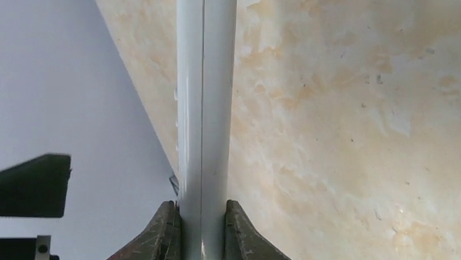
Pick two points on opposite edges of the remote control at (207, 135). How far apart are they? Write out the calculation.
Physical span ≈ 1.6 cm
Edge pixels: (177, 135), (229, 136)
Apparent span = √((229 - 177)² + (136 - 135)²) = 52 px
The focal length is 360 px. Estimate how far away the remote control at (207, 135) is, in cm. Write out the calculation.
Depth = focal length × physical span / apparent span = 360 × 1.6 / 52 = 11.1 cm
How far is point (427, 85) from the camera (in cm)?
14.0
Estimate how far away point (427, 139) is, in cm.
15.3
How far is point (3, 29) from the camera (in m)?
0.591
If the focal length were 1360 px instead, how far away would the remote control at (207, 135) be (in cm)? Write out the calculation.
Depth = focal length × physical span / apparent span = 1360 × 1.6 / 52 = 41.8 cm
